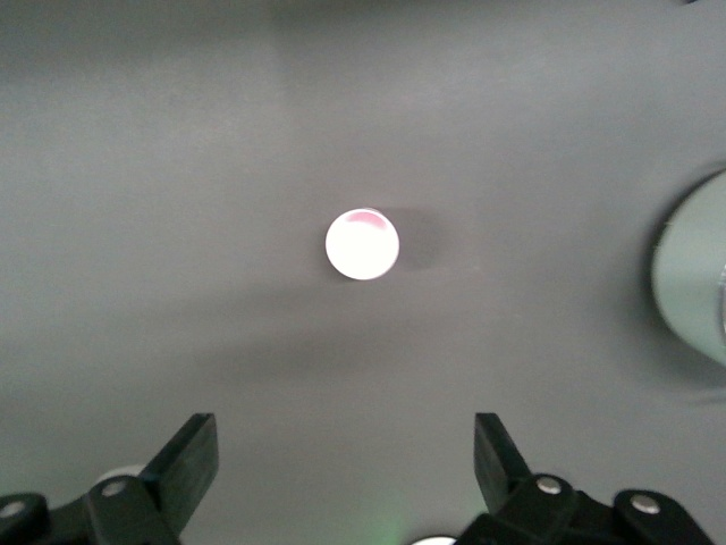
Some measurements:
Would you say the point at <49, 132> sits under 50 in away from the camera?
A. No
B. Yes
B
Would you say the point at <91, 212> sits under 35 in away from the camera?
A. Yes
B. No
A
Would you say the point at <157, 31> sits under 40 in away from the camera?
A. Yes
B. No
A
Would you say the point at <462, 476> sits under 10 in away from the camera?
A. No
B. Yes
A
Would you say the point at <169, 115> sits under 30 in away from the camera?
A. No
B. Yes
B
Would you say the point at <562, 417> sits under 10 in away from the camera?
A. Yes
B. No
B
